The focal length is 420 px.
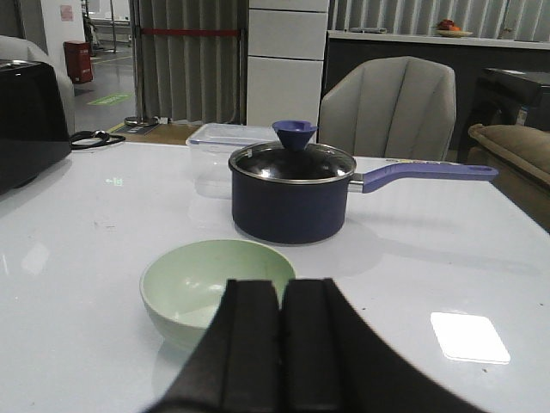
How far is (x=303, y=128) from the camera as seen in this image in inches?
22.14

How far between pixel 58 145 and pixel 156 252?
1.172 ft

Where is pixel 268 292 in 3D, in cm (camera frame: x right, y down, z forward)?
(-0.1, 2.4, 10.6)

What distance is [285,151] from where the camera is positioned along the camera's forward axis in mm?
577

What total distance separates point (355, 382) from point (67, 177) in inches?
29.15

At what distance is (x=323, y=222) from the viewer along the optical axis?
0.545 meters

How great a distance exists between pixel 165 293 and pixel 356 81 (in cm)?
135.0

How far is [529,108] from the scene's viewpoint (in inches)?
66.40

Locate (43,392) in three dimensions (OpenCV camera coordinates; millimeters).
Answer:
(-171, 146, 318)

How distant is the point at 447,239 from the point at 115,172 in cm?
55.6

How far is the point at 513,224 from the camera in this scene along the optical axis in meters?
0.647

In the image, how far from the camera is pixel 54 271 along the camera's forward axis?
46.5cm

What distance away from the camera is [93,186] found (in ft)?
2.265

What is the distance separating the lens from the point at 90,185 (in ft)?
2.276

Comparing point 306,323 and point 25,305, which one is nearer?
point 306,323

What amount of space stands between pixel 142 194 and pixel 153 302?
1.051 ft

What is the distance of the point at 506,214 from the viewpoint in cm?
67.7

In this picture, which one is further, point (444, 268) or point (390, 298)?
point (444, 268)

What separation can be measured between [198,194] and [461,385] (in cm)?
46.4

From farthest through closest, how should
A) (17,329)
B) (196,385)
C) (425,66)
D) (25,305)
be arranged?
(425,66), (25,305), (17,329), (196,385)

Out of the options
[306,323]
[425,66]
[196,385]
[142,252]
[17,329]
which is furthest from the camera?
[425,66]

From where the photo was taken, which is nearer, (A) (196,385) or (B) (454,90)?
(A) (196,385)

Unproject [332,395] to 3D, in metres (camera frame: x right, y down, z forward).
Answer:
(0.011, 0.036, 0.077)
